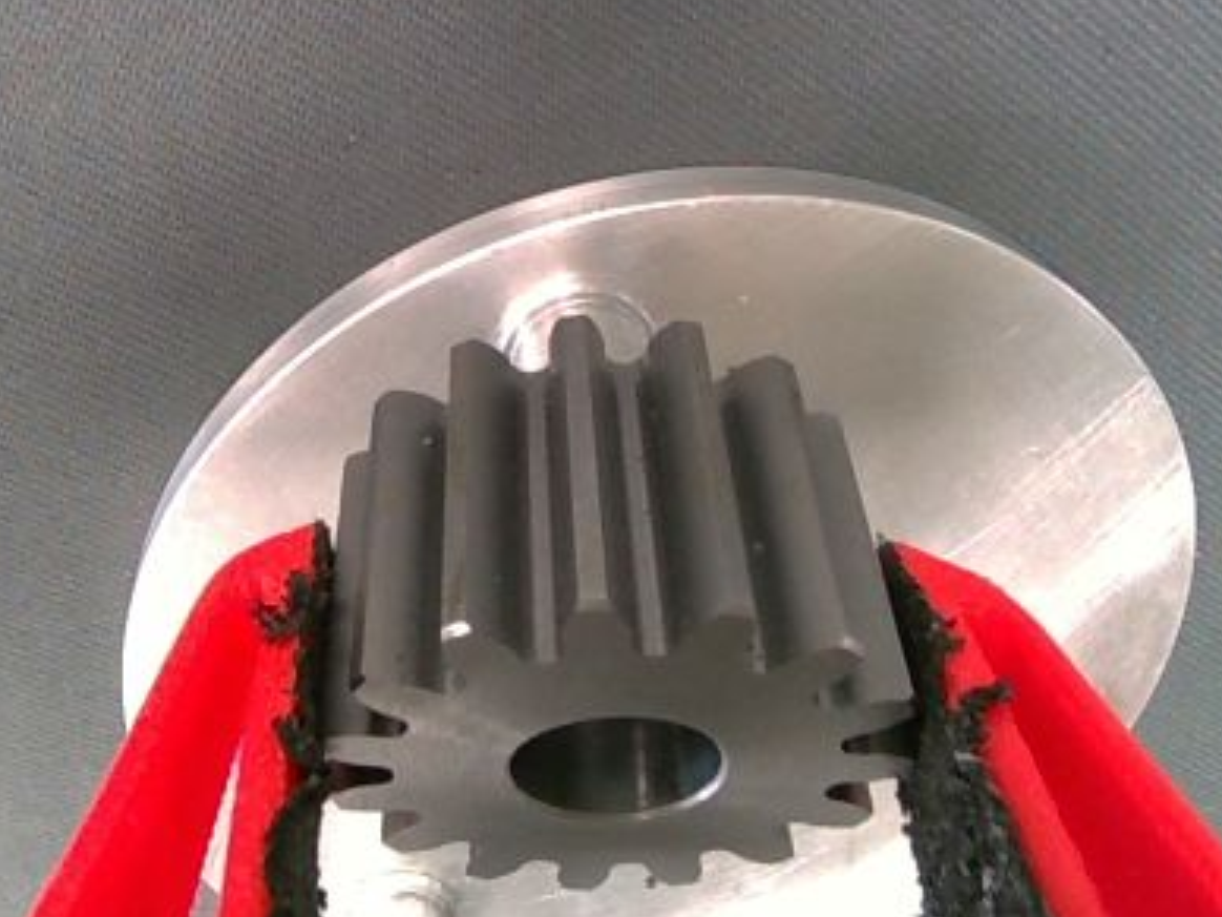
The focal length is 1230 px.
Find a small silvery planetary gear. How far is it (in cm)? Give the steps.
Location: (615, 647)
Edge pixels: (335, 589), (891, 621)
Apparent span = sqrt((891 - 335)^2 + (621 - 589)^2) = 557 px
Physical span ≈ 3.8 cm
Distance = focal length * physical span / apparent span = 1230 * 3.8 / 557 = 8.4 cm
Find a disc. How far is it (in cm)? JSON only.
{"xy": [1015, 442], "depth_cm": 14.0}
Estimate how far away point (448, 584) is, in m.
0.08
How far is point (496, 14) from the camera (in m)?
0.12
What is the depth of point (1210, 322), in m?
0.14
